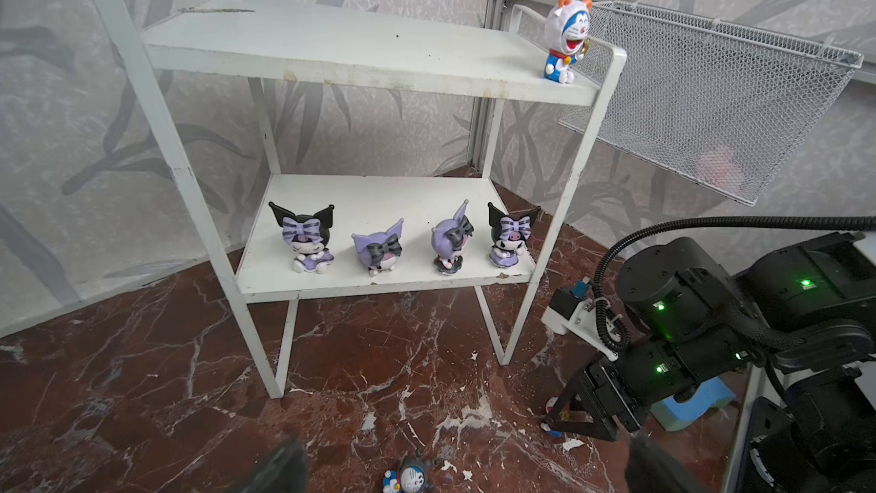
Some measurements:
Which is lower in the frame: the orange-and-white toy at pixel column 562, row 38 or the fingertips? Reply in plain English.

In the frame, the fingertips appear lower than the orange-and-white toy at pixel column 562, row 38.

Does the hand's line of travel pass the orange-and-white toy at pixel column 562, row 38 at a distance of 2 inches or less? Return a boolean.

false

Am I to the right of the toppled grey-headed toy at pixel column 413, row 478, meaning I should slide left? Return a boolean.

true

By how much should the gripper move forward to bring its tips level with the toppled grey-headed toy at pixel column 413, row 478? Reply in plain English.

The toppled grey-headed toy at pixel column 413, row 478 lies ahead of the gripper tips, along the gripper axis, by 14.2 centimetres.

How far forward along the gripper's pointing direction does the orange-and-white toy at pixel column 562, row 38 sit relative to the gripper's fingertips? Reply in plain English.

Ignoring sideways offset, the orange-and-white toy at pixel column 562, row 38 is ahead of the fingertips along the approach axis by 19.8 centimetres.

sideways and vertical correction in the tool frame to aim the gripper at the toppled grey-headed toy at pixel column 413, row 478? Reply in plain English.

To line the gripper up with the toppled grey-headed toy at pixel column 413, row 478 in its own frame, it should move 5.0 centimetres to the left and 22.9 centimetres down.

